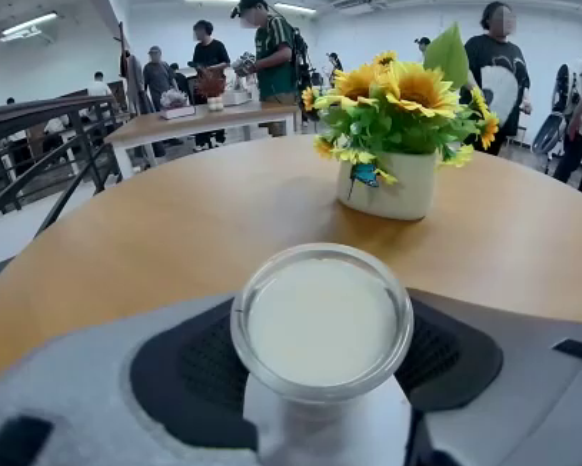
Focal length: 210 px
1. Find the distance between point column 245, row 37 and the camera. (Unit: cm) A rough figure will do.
430 centimetres
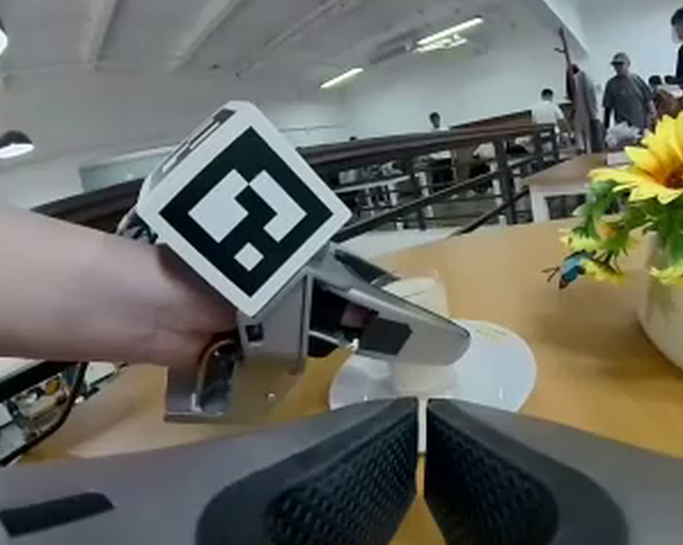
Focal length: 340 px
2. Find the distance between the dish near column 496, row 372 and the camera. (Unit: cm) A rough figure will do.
23 centimetres
